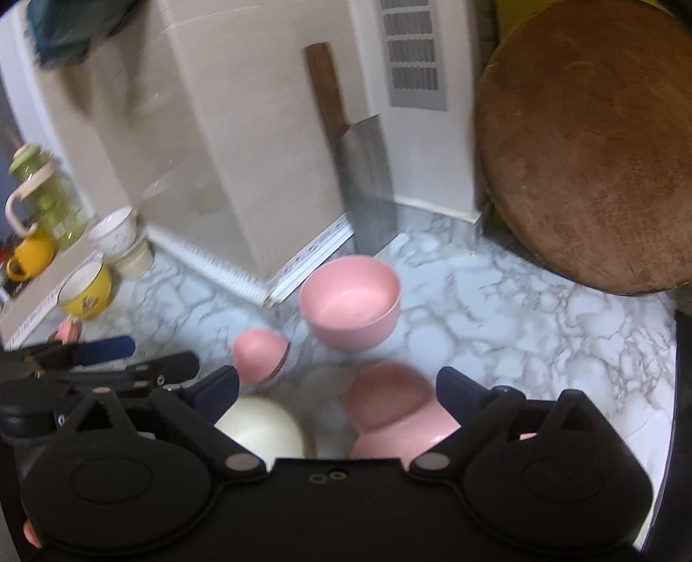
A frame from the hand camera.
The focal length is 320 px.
Prompt: depth of the point at column 237, row 265
A rough figure will do. Reply in plain English.
Response: The range from the camera to the point at column 237, row 265 is 0.39 m.

Prompt: If I'm looking through this camera, how far away is the point at column 517, row 337? A rough figure will do. Reply in plain English.
Response: Relative to the camera, the point at column 517, row 337 sits at a depth of 0.33 m.

Prompt: Give the depth of the point at column 577, row 218 relative to the camera. A rough figure will do. Reply in plain English.
Response: The z-distance from the camera to the point at column 577, row 218 is 0.30 m.

Prompt: Is the camera more than 0.54 m away from the point at column 453, row 301? Yes or no?
Response: No

Prompt: distance from camera to the point at column 572, row 242? A rough figure will do. Reply in plain English.
Response: The camera is separated from the point at column 572, row 242 by 0.33 m.

Prompt: Please compare the point at column 197, row 422 and the point at column 218, row 41 and say which is nearer to the camera. Reply in plain English.
Response: From the camera's viewpoint, the closer of the point at column 197, row 422 and the point at column 218, row 41 is the point at column 197, row 422.

